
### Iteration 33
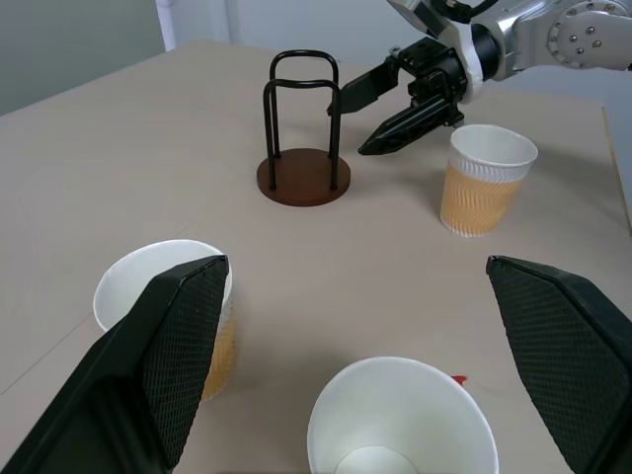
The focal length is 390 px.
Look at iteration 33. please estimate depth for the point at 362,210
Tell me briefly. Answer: 39.5 centimetres or so.
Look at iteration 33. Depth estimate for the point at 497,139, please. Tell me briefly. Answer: Roughly 32.8 centimetres from the viewpoint.

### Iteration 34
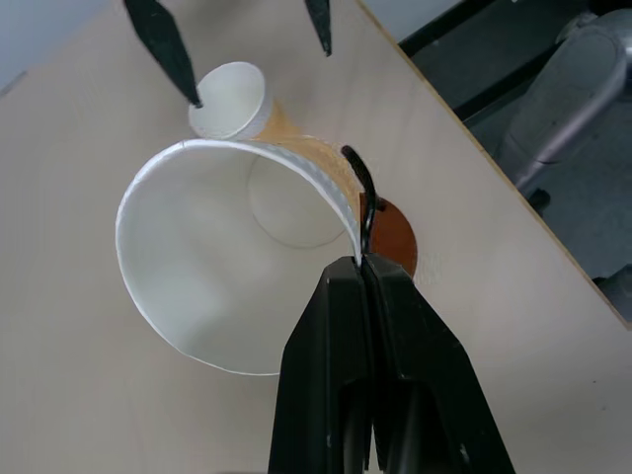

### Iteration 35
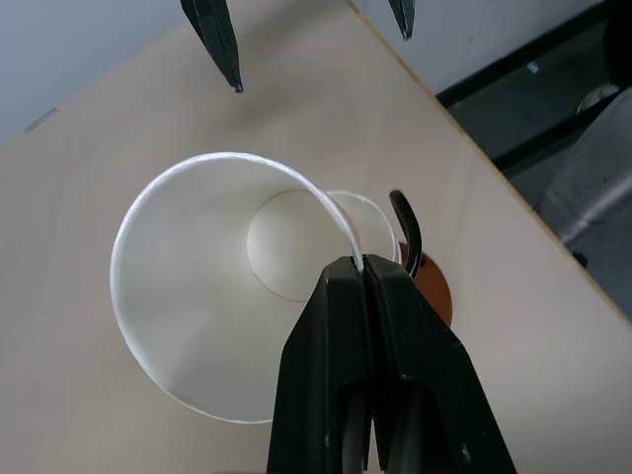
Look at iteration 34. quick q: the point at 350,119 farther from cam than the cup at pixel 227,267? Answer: Yes
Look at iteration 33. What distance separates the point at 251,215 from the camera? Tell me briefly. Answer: Estimated at 39.3 centimetres.
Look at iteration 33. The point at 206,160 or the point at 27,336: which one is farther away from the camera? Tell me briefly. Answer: The point at 206,160 is further.
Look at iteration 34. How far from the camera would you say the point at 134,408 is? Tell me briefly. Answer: I'd say 37.3 centimetres.
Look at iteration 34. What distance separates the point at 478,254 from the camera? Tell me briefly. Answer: Around 29.6 centimetres.
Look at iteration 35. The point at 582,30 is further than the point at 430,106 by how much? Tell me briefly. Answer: I'd say 61.0 centimetres.
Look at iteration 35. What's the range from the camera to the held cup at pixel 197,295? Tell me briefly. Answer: That's 13.3 centimetres.
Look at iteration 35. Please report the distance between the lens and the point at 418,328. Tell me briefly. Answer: The depth is 6.6 centimetres.
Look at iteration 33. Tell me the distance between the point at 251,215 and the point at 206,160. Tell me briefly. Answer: Approximately 12.4 centimetres.
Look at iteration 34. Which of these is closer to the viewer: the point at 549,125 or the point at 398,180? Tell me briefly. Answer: Pretty sure it's the point at 398,180.
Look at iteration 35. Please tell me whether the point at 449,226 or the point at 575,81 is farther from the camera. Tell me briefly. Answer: The point at 575,81 is farther.
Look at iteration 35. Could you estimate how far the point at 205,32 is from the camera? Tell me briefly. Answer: Looks like 15.1 centimetres.
